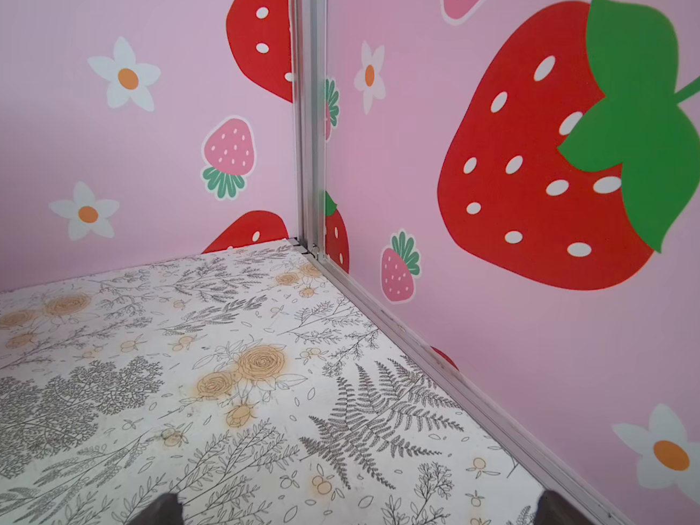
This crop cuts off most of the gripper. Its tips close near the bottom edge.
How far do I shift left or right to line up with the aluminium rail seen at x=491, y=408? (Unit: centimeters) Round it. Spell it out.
Right: eleven centimetres
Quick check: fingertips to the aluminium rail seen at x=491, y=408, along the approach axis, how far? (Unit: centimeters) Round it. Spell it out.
Sixteen centimetres
